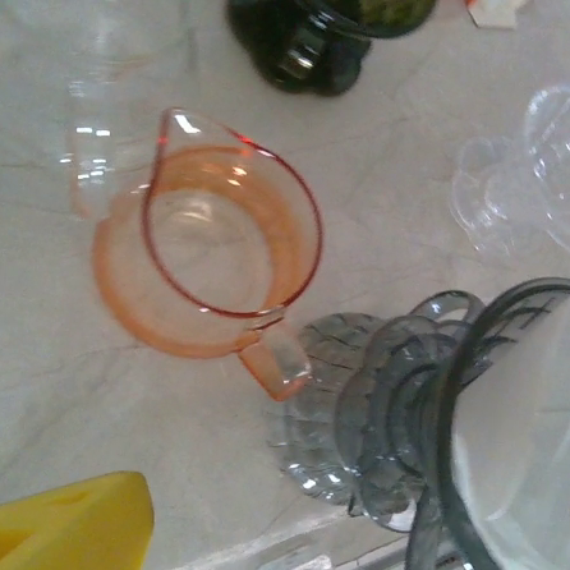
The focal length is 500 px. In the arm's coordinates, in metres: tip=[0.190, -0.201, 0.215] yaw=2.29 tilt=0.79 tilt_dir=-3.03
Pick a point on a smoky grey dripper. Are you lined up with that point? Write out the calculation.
Smoky grey dripper: pixel (468, 376)
Spot straight below the gripper: (169, 432)
Error right in the picture: about 0.055 m
Error up in the picture: about 0.023 m
Picture right, in the arm's axes = (cos(yaw), sin(yaw)) = (cos(2.29), sin(2.29)) = (-0.659, 0.752)
Picture up, in the arm's axes = (-sin(yaw), cos(yaw)) = (-0.752, -0.659)
Move = error right * picture right + error up * picture up = 0.055 * (-0.659, 0.752) + 0.023 * (-0.752, -0.659) = (-0.054, 0.026) m
Target = tip + move = (0.190, -0.201) + (-0.054, 0.026) = (0.136, -0.175) m
Length of the move = sqrt((-0.054)^2 + 0.026^2) = 0.060 m
Lined up (within 0.02 m)? 0.060 >= 0.02, so no
